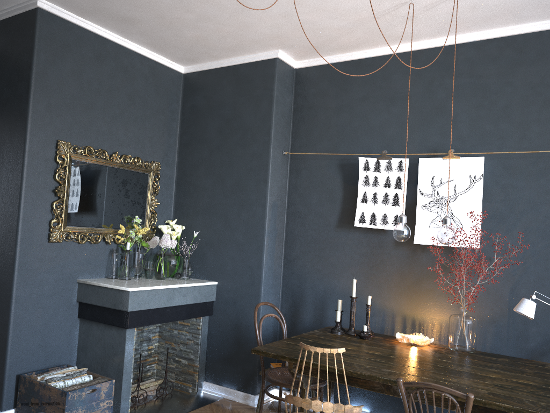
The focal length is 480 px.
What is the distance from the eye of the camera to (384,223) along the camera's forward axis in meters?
3.70

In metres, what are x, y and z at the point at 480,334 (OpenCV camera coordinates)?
(1.45, 0.85, 3.36)

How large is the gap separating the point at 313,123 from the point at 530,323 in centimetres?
230

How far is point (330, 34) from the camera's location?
146 inches

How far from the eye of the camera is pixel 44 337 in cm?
355

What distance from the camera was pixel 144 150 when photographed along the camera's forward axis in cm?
431

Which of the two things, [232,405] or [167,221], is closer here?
[232,405]

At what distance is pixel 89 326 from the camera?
3.73 metres

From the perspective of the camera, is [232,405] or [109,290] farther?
[232,405]

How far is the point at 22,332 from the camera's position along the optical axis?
134 inches

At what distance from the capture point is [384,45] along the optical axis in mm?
3837

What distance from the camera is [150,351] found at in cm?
438

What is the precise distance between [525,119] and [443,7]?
96 centimetres

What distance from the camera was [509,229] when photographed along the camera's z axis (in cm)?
331

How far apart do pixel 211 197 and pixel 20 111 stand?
1.68 metres

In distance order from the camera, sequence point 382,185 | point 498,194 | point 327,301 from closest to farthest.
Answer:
point 498,194 → point 382,185 → point 327,301

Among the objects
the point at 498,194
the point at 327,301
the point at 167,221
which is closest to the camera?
the point at 498,194

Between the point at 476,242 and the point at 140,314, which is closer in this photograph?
the point at 476,242

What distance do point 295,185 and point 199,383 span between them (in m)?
1.94

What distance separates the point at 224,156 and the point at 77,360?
2.09 meters

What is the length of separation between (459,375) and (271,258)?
192 centimetres

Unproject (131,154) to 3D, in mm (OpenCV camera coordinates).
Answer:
(-1258, -522, 4186)

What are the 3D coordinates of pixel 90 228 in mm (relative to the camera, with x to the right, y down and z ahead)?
(-1481, 114, 3824)
